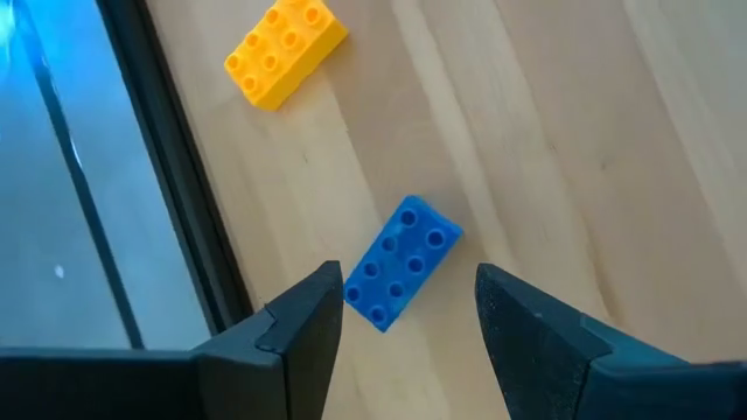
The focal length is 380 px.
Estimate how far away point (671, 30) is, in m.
0.161
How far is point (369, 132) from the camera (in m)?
0.207
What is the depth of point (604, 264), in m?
0.173
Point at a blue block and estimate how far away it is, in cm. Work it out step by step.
Position in the image: (403, 263)
Edges: (360, 313), (436, 211)
Span in the image = sqrt((436 - 360)**2 + (313 - 211)**2) = 127 px
True span ~ 6.4 cm
Distance = focal length * true span / span in the image = 380 * 6.4 / 127 = 19.1 cm
